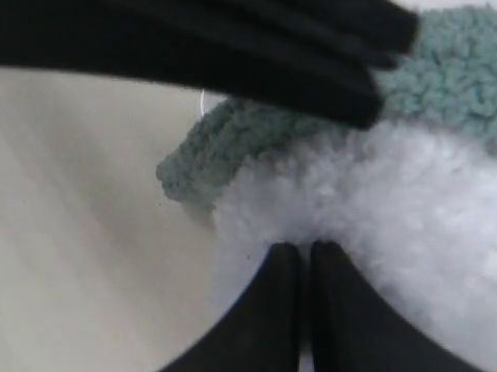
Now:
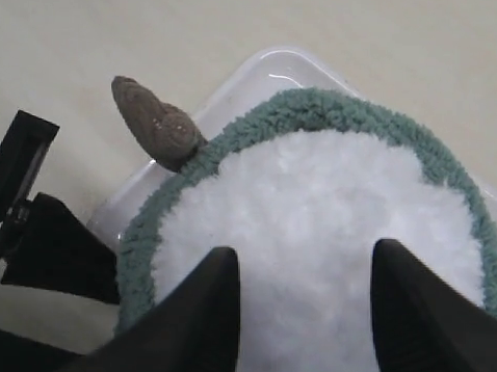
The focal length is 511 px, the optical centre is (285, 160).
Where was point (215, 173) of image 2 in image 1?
moved
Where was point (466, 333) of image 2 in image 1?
on the gripper
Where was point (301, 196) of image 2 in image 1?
moved
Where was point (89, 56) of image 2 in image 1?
out of view
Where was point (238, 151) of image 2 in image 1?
moved
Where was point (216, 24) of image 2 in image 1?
out of view
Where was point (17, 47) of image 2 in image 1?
out of view
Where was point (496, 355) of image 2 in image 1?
on the gripper
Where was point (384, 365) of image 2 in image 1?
on the gripper
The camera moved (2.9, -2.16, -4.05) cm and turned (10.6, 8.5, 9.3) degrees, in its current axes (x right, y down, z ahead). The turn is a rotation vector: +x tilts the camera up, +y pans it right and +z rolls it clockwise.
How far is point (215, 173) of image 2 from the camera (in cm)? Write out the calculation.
Same point in image 1: it moved, so can't triangulate
Depth ≈ 15.5 cm
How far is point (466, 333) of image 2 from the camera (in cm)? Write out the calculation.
Same point in image 1: it moves with the camera, so can't triangulate
Depth ≈ 7.6 cm
